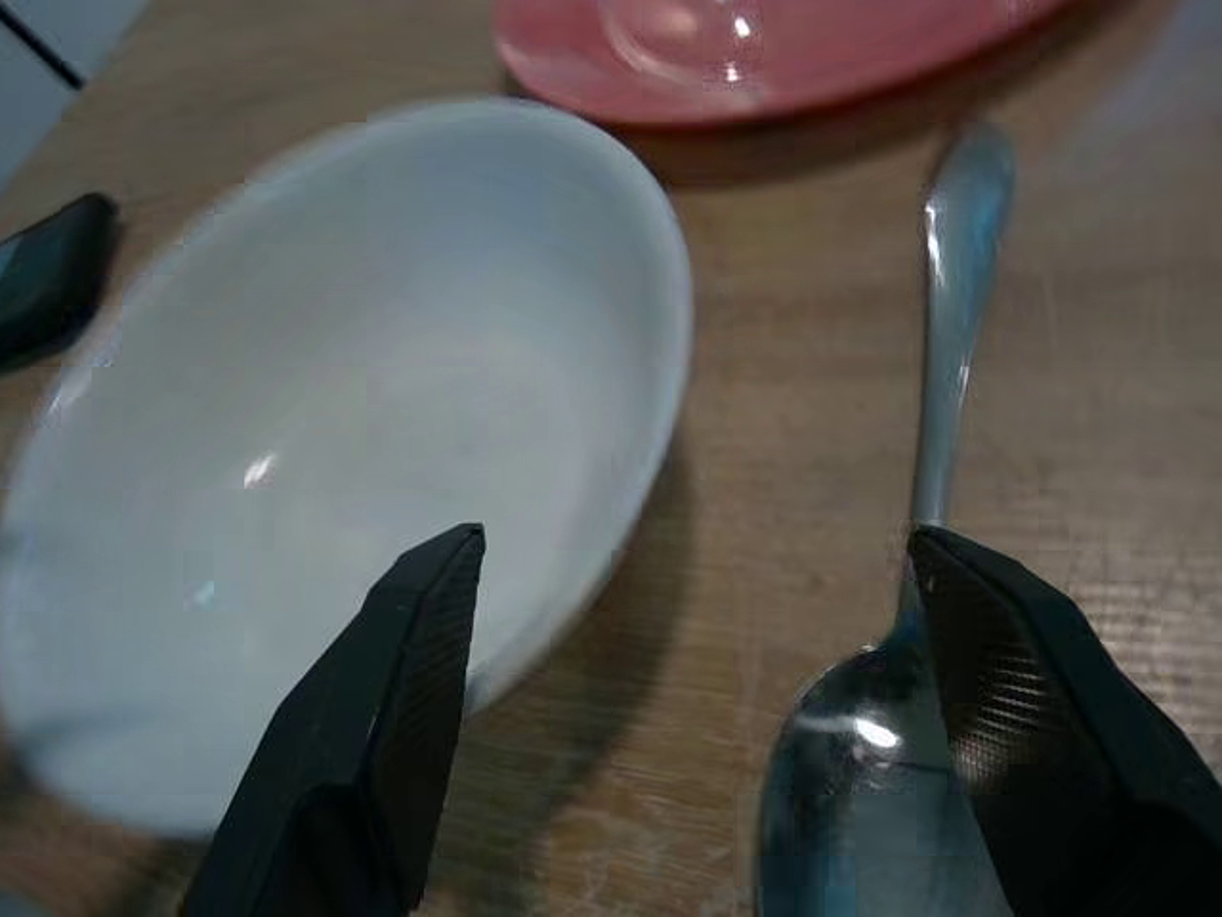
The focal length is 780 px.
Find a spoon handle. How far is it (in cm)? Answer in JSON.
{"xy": [974, 186], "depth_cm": 16.9}
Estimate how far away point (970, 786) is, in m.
0.089
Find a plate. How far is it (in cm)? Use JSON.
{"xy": [422, 333], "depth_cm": 19.0}
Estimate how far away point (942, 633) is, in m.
0.097
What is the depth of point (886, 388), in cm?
15.7
